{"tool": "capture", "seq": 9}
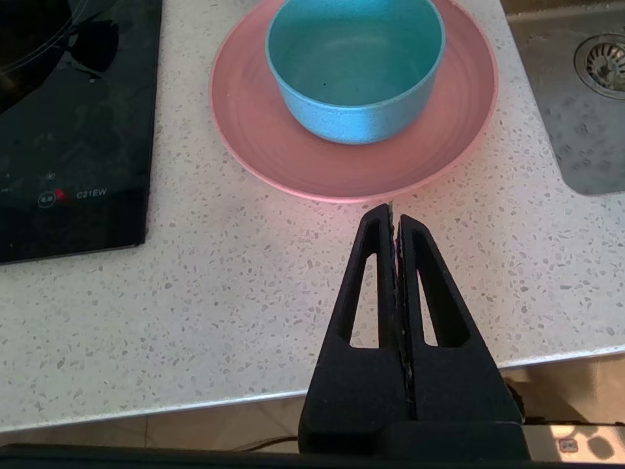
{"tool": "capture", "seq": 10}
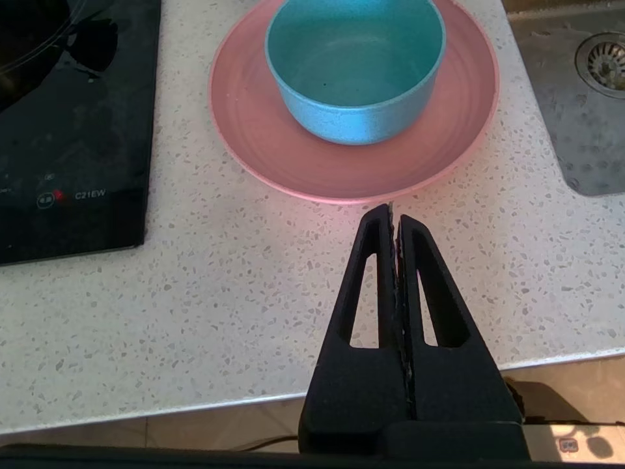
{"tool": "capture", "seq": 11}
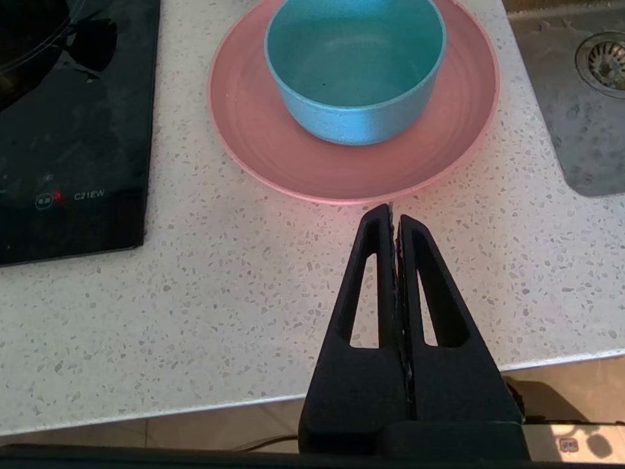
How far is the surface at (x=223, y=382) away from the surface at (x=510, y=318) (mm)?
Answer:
171 mm.
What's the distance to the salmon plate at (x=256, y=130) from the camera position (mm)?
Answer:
286 mm.
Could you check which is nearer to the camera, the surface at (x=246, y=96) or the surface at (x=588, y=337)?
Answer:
The surface at (x=588, y=337).
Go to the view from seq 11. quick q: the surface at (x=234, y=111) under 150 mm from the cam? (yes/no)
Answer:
No.
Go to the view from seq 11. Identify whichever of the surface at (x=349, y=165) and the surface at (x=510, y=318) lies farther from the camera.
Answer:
The surface at (x=349, y=165).
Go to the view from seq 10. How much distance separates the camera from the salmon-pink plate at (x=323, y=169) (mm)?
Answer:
273 mm.
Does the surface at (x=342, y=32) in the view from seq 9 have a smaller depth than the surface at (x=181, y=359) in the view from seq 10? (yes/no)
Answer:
No.
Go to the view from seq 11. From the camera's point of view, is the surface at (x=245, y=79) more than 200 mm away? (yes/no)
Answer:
Yes.
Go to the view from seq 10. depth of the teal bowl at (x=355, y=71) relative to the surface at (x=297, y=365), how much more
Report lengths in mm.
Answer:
54 mm.
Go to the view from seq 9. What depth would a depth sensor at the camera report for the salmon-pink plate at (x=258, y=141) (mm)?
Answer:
282 mm.
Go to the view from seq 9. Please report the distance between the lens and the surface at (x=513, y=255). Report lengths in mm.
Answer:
250 mm.
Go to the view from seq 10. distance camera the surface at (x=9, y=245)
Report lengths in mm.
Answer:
297 mm.
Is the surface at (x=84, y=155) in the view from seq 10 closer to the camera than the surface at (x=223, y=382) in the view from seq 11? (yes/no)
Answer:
No.
